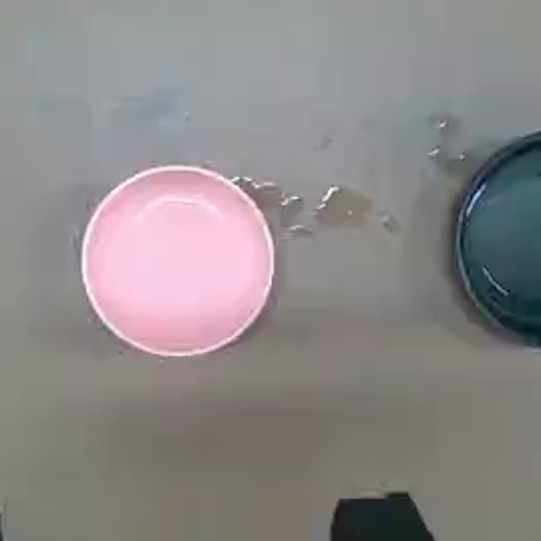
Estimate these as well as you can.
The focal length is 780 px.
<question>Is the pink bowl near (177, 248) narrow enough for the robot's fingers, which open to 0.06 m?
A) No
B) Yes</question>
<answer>A)</answer>
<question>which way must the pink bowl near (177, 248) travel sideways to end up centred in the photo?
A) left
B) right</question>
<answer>B)</answer>
